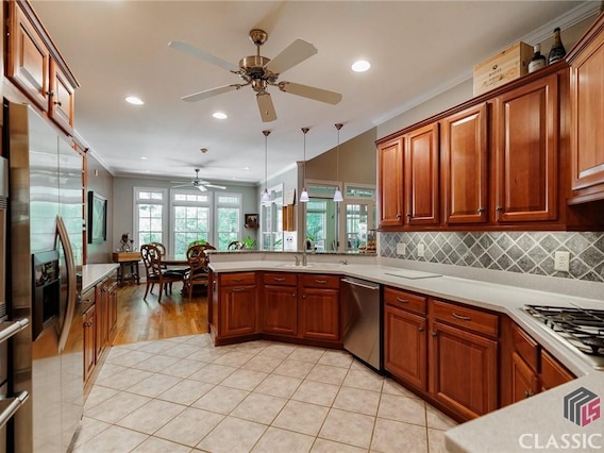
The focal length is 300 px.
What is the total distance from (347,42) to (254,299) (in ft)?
8.84

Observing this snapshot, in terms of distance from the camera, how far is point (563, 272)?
1.91 meters

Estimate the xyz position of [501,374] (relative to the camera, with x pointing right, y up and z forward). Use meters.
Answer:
(1.13, -0.84, 1.67)

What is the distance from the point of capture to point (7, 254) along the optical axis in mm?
1218

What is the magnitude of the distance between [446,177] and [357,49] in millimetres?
1233

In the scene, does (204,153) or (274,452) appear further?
(204,153)

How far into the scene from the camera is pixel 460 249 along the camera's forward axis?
8.69 ft

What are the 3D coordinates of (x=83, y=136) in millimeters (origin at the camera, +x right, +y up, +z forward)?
(-3376, 1392, 4749)

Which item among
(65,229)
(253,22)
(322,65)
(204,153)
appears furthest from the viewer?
(204,153)

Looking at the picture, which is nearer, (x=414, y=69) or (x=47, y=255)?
(x=47, y=255)

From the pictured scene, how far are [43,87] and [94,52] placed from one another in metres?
0.85

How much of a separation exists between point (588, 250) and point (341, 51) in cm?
218

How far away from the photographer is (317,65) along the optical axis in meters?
2.58

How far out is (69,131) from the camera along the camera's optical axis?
234 centimetres

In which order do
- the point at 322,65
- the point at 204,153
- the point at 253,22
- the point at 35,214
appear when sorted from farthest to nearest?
the point at 204,153 → the point at 322,65 → the point at 253,22 → the point at 35,214

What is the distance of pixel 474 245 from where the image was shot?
2523 millimetres

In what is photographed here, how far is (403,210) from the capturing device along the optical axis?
9.32 feet

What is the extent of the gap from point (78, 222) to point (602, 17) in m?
3.00

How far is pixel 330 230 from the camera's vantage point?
23.6 feet

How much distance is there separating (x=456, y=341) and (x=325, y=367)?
134 centimetres

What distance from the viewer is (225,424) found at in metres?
2.00

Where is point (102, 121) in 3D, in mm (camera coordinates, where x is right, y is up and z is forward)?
(-2636, 1388, 4056)

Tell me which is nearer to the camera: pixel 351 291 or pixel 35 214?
pixel 35 214
